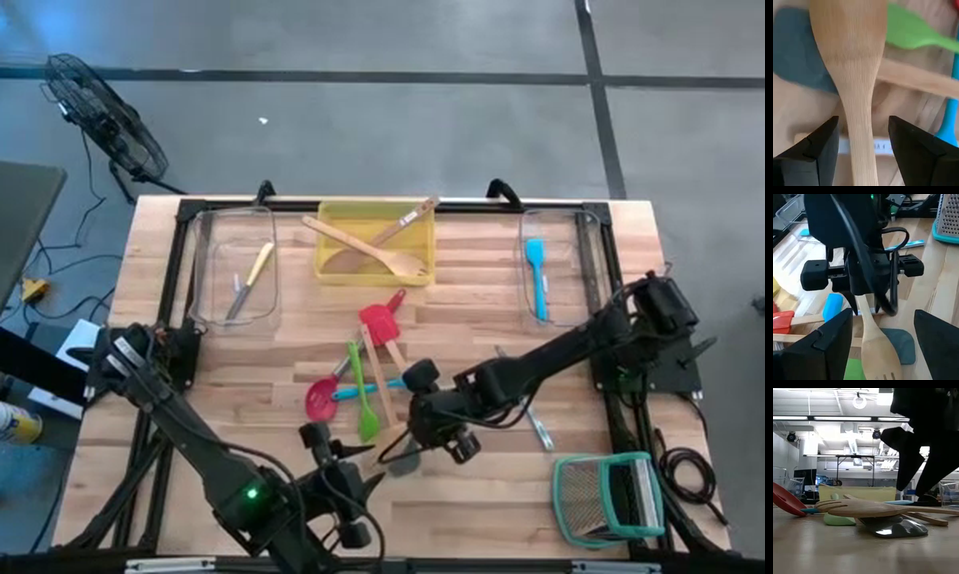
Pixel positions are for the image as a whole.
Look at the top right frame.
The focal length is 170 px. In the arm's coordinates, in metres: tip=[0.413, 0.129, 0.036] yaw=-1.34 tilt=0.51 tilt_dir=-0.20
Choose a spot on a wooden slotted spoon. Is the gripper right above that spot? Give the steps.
Wooden slotted spoon: at (847, 47)
Spot straight below the gripper: (857, 120)
Offset right in the picture ≈ -0.010 m
Offset up in the picture ≈ 0.055 m
Picture right, in the arm's axes = (cos(yaw), sin(yaw)) = (cos(-1.34), sin(-1.34)) = (0.229, -0.973)
Picture up, in the arm's axes = (-sin(yaw), cos(yaw)) = (0.973, 0.229)
Move = offset right × picture right + offset up × picture up = -0.010 × (0.229, -0.973) + 0.055 × (0.973, 0.229) = (0.051, 0.022) m
Goal = tip + move = (0.413, 0.129) + (0.051, 0.022) = (0.464, 0.151) m
Distance to move = √(0.051² + 0.022²) = 0.056 m
Lined up (within 0.02 m)? 0.056 ≥ 0.02, so no
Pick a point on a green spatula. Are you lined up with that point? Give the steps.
Green spatula: at (914, 33)
Spot straight below the gripper: (857, 120)
Offset right in the picture ≈ 0.057 m
Offset up in the picture ≈ 0.079 m
Picture right, in the arm's axes = (cos(yaw), sin(yaw)) = (cos(-1.34), sin(-1.34)) = (0.229, -0.973)
Picture up, in the arm's axes = (-sin(yaw), cos(yaw)) = (0.973, 0.229)
Move = offset right × picture right + offset up × picture up = 0.057 × (0.229, -0.973) + 0.079 × (0.973, 0.229) = (0.090, -0.037) m
Goal = tip + move = (0.413, 0.129) + (0.090, -0.037) = (0.503, 0.092) m
Distance to move = √(0.090² + (-0.037)²) = 0.097 m
Lined up (within 0.02 m)? 0.097 ≥ 0.02, so no
